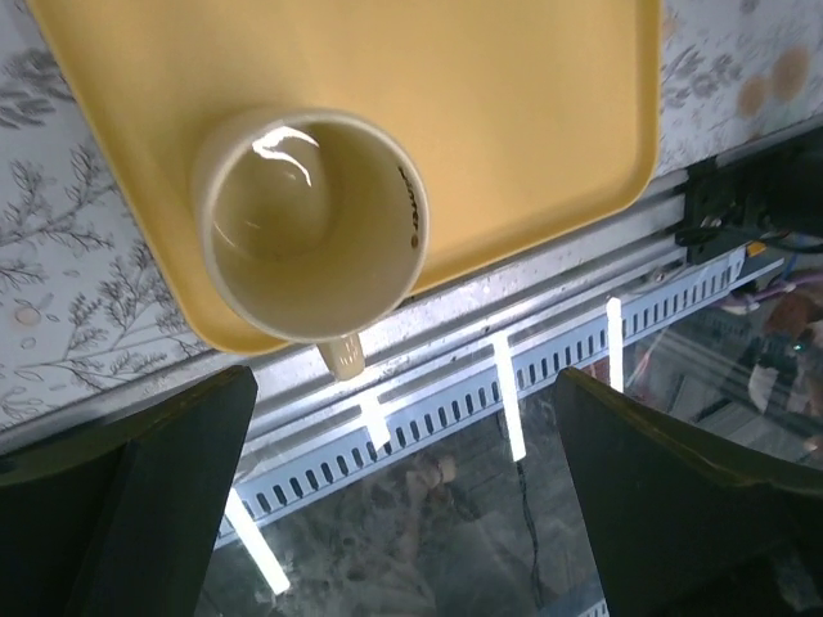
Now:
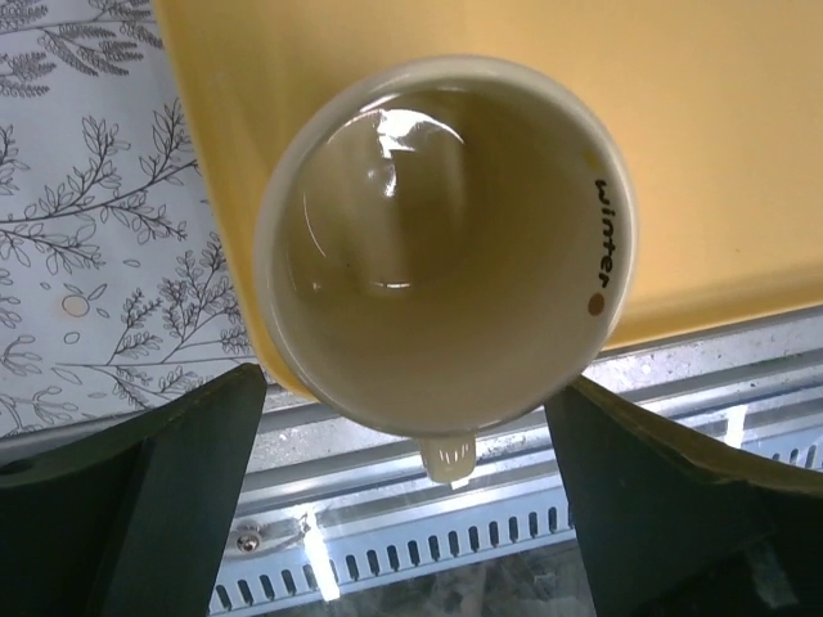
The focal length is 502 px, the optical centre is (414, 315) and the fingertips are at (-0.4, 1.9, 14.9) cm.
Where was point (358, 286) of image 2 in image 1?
[268, 256]
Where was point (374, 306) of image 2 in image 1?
[283, 267]
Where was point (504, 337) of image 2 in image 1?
[368, 275]
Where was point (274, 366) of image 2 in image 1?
[211, 335]
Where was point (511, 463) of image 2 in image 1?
[402, 378]
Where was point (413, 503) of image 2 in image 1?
[334, 424]
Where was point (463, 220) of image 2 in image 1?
[330, 199]
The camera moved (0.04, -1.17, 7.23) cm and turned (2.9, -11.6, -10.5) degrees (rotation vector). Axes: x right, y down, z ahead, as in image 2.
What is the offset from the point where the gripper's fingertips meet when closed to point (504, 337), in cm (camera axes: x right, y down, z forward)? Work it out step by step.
Same point in image 1: (368, 275)
Lens distortion: small
With the camera's turn undone = (368, 275) rotated by (-2.9, 11.6, 10.5) degrees = (475, 302)
Shift in y = 302 - 337 = -35 px
Pixels from centre = 302 - 315 = -13 px
Depth = (focal length * move down - pixels from centre * move ahead) / shift = (502 * (-1.17) - (-13) * 7.23) / (-35) = (-587.34 - (-93.99)) / (-35) = -493.35 / (-35) = 14.1 cm
Right of the camera = (x - centre x) * depth / focal length = (504 - 414) * 14.1 / 502 = 2.5 cm
Down from the camera = (y - centre y) * depth / focal length = (337 - 315) * 14.1 / 502 = 0.6 cm
Offset = (right, down, depth) - fingertips = (2.5, 0.6, 14.1) - (-0.4, 1.9, 14.9) = (2.9, -1.3, -0.8) cm
Would closing now pinch that exact spot? maybe
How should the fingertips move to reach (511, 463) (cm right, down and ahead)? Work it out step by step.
Same point in image 1: (402, 378)
Lens distortion: small
With the camera's turn undone = (402, 378) rotated by (-2.9, 11.6, 10.5) degrees = (490, 411)
Shift in y = 411 - 463 = -52 px
Pixels from centre = 411 - 315 = 96 px
Depth = (focal length * move down - pixels from centre * move ahead) / shift = (502 * (-1.17) - 96 * 7.23) / (-52) = (-587.34 - 694.08) / (-52) = -1281.42 / (-52) = 24.6 cm
Right of the camera = (x - centre x) * depth / focal length = (511 - 414) * 24.6 / 502 = 4.8 cm
Down from the camera = (y - centre y) * depth / focal length = (463 - 315) * 24.6 / 502 = 7.3 cm
Offset = (right, down, depth) - fingertips = (4.8, 7.3, 24.6) - (-0.4, 1.9, 14.9) = (5.2, 5.4, 9.7) cm
Would closing now pinch that exact spot? no
